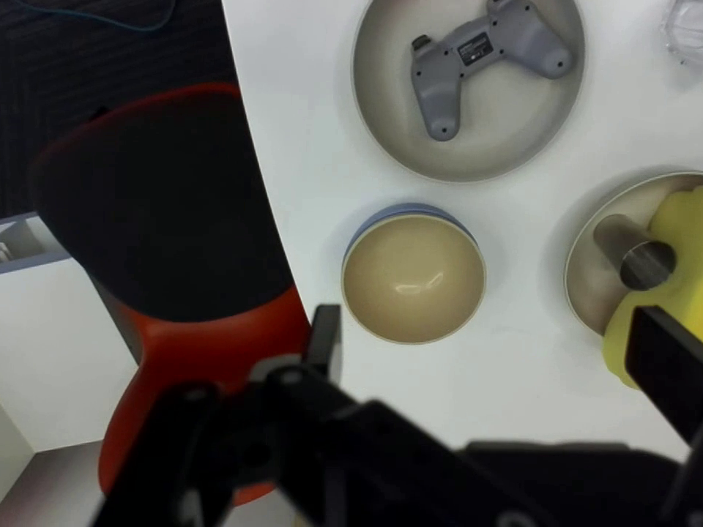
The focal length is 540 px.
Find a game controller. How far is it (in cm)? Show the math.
Location: (510, 35)
Edges: (416, 98), (546, 25)
Apparent size = √((546 − 416)² + (98 − 25)²) = 149 px
True size ≈ 13.3 cm
Distance = focal length × true size / apparent size = 540 × 13.3 / 149 = 48.2 cm
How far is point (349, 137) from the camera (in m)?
0.574
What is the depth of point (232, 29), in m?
0.524
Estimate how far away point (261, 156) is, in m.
0.584
